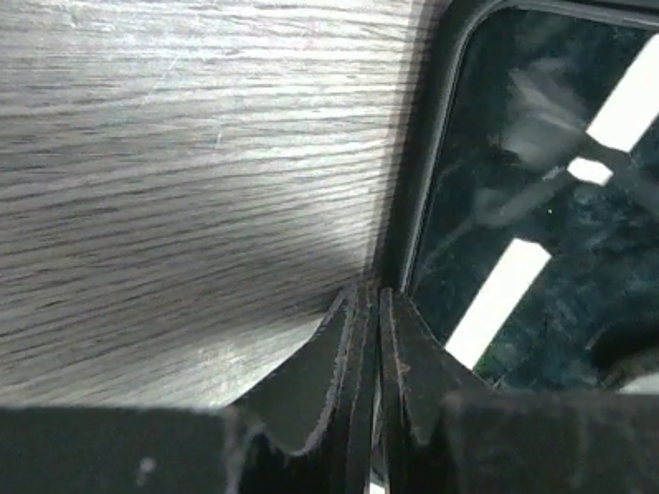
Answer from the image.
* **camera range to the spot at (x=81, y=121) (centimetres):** 8.3
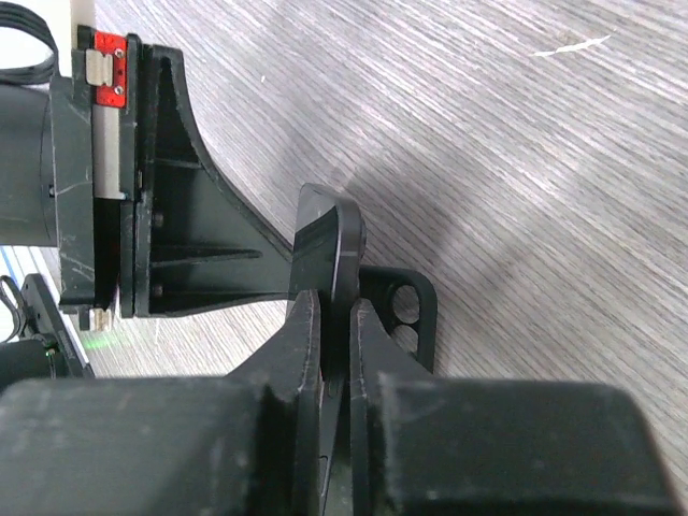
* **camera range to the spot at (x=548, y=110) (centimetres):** 15.6
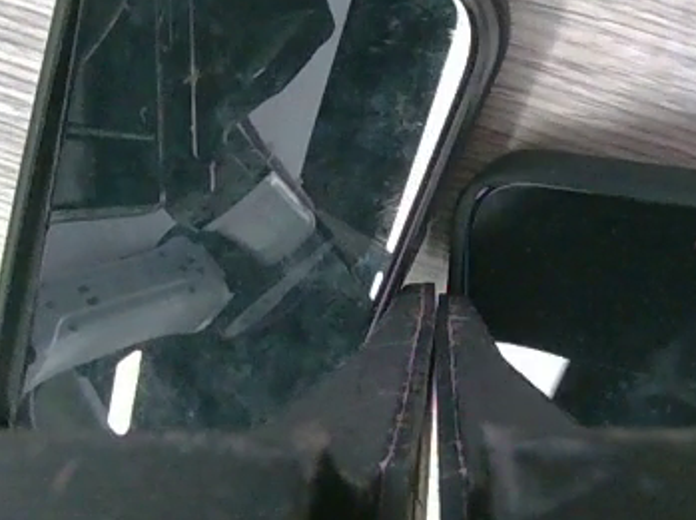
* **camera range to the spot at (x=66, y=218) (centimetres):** 15.9
